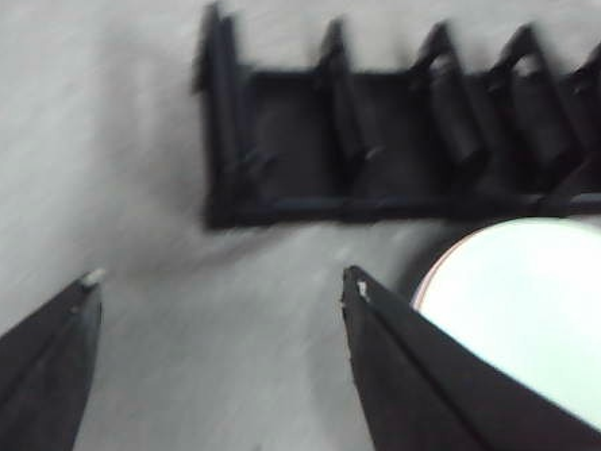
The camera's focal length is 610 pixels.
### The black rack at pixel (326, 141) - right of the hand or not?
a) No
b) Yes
b

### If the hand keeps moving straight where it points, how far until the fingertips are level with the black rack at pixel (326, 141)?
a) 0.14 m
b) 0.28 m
b

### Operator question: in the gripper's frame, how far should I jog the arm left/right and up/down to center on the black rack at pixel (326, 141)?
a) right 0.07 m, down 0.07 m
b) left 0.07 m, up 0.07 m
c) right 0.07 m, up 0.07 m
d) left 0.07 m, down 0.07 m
a

